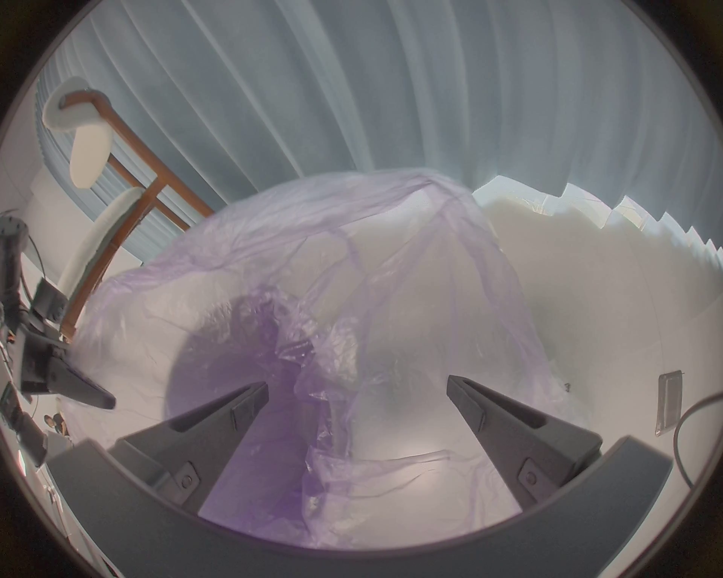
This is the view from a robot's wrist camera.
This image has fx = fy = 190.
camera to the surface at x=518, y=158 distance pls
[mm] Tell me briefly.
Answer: Along the camera's viewing axis, the surface at x=518, y=158 is 316 mm out.
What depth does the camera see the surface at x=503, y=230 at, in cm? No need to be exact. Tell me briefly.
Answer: Looking through the camera, the surface at x=503, y=230 is about 34 cm away.
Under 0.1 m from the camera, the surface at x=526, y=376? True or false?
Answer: False.
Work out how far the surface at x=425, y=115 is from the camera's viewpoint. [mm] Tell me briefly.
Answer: The distance from the camera to the surface at x=425, y=115 is 327 mm.
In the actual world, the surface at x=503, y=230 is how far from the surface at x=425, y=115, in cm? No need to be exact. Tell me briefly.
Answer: Straight-line distance, the surface at x=503, y=230 to the surface at x=425, y=115: 30 cm.
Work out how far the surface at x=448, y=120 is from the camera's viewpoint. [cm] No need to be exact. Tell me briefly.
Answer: The z-distance from the camera to the surface at x=448, y=120 is 30 cm.
